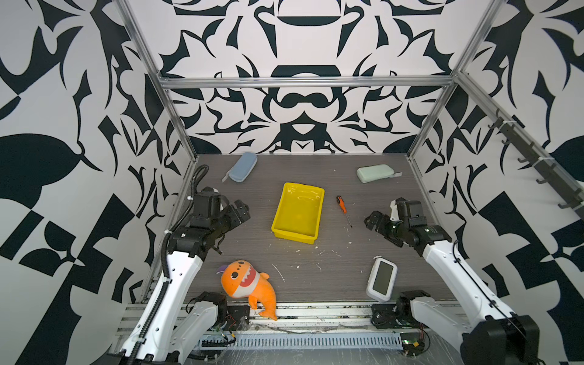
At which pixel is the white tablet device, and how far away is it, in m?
(383, 274), 0.803 m
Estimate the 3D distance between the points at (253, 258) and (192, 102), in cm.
73.3
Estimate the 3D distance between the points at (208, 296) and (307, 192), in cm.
55.9
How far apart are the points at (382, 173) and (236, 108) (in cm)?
75.9
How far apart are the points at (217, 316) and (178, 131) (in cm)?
84.8
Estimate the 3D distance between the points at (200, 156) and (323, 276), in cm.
87.1
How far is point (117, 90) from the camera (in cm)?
74.6
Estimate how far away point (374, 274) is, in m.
0.801
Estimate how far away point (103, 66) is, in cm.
70.3
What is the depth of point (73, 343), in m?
0.575
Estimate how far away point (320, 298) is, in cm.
79.3
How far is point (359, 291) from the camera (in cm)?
80.8
